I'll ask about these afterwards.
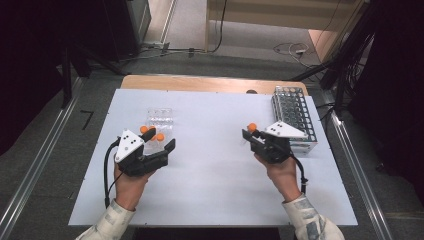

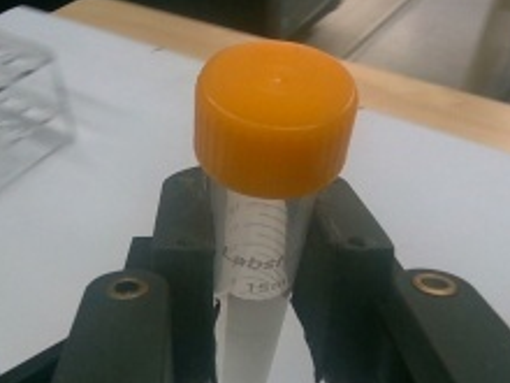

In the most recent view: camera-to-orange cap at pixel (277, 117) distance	2.3 inches
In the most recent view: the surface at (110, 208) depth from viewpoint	12.6 inches
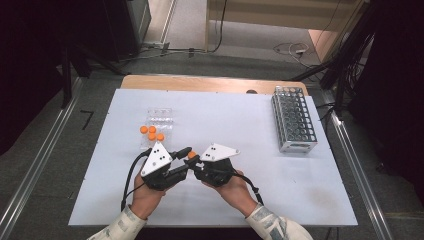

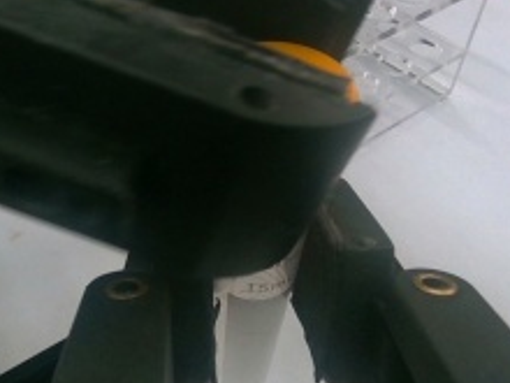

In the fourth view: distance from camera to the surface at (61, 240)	9.0 inches
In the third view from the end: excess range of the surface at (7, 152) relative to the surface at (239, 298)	10.2 inches
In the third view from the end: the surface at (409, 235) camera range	12.1 inches
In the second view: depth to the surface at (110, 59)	18.2 inches
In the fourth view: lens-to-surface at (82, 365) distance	2.5 inches
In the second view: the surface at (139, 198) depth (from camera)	12.8 inches
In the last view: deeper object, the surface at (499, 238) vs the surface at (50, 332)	The surface at (499, 238)
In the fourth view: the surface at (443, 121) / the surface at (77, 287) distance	8.3 inches
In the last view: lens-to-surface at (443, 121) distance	11.3 inches
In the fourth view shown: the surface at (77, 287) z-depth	8.3 inches
